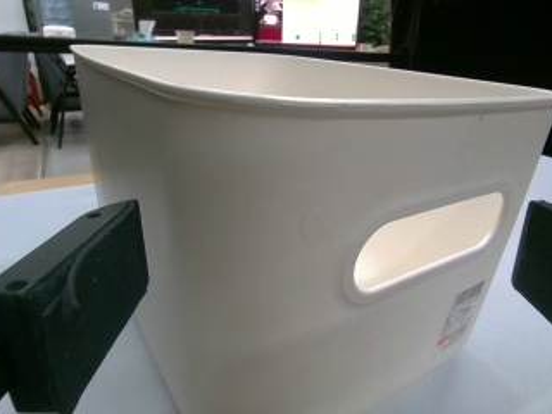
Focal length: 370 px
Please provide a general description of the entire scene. A white plastic bin with an oval handle opening and a small printed label stands on a light-coloured surface. Dark gripper jaws are visible on either side of it. Lit screens, some green foliage and dark furniture legs appear in the background.
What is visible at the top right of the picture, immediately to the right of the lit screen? Green foliage
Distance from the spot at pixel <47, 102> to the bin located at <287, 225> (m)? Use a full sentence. A string stretched from the bin located at <287, 225> to the spot at pixel <47, 102> would measure 3.340 meters.
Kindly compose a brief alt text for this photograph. A white plastic container with a handle opening sits between two dark gripper jaws.
